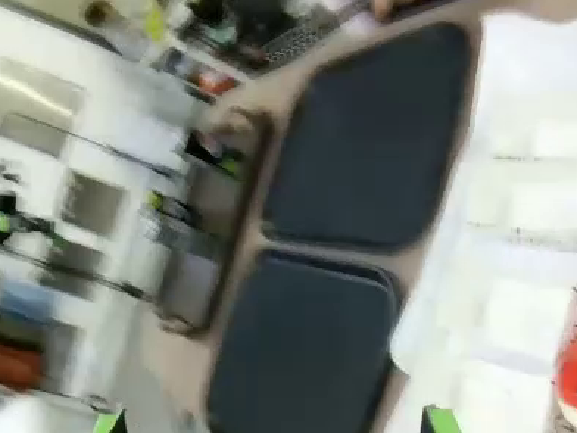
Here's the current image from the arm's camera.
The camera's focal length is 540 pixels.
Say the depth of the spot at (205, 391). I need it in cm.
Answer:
Around 71.0 centimeters
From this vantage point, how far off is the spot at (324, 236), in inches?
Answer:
Around 23.0 inches
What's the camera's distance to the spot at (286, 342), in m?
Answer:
Around 0.578 meters
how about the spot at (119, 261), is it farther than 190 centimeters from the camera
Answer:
Yep
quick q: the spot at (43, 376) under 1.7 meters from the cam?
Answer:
Nope
